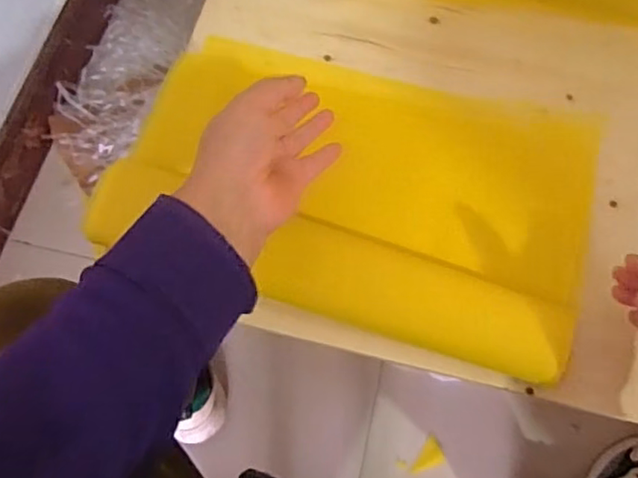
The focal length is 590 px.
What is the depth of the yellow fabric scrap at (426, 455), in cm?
78.9
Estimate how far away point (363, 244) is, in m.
0.456
